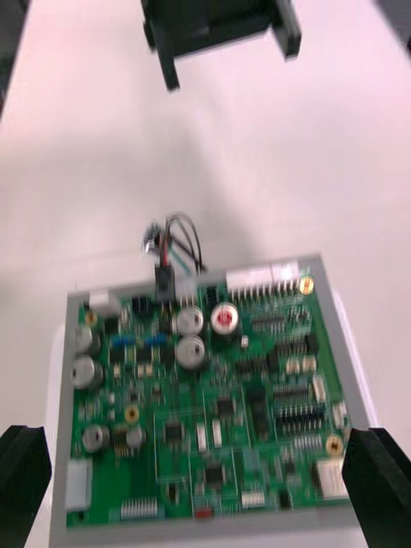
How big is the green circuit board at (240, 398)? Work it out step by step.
Real size ~ 16.9 cm
Opposite edges: (74, 413), (341, 389)
Size in the image = sqrt((341 - 74)**2 + (413 - 389)**2) = 268 px
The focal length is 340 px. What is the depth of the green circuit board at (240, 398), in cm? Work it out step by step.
Depth = focal length * real size / size in the image = 340 * 16.9 / 268 = 21.4 cm
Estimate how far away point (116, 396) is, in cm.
22.1
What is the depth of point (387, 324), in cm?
35.4
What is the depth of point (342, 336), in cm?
21.0
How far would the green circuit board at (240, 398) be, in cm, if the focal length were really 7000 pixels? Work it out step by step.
Depth = focal length * real size / size in the image = 7000 * 16.9 / 268 = 441.4 cm
